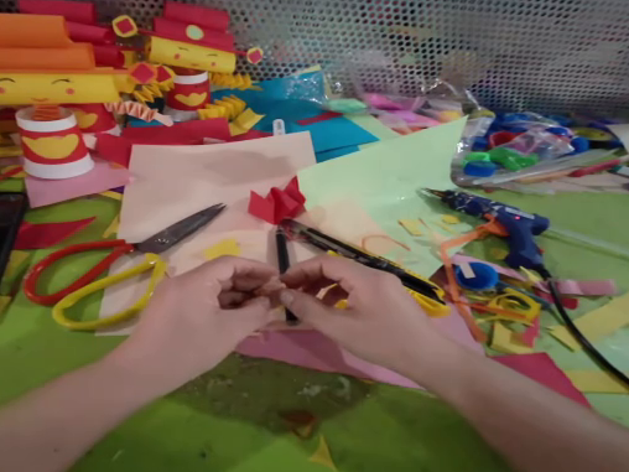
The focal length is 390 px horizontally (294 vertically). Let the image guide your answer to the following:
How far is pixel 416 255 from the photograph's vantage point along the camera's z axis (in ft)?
1.272

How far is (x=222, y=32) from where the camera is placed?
443mm

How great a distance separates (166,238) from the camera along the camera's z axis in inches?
13.18

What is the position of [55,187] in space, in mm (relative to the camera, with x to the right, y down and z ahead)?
(-267, -67, 356)

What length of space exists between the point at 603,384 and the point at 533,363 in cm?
5.1

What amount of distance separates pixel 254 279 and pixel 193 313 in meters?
0.059

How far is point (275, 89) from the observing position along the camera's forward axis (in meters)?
0.546

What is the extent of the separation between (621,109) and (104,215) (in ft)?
2.886

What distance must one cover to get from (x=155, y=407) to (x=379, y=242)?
0.255 m

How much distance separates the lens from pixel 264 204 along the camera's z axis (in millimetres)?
381

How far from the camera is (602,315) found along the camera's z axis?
1.326 feet

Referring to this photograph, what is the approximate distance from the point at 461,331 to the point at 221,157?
32.4 cm

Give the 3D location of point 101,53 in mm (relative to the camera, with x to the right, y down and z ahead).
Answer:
(-206, -236, 337)

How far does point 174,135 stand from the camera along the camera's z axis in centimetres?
45.8

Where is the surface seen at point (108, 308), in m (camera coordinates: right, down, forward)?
(-0.159, 0.075, 0.278)

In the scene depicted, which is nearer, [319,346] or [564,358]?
[319,346]

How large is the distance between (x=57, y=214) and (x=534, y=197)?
21.67 inches

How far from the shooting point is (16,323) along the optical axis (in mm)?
249

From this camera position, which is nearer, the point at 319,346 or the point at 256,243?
the point at 319,346

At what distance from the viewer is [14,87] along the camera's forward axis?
0.291m
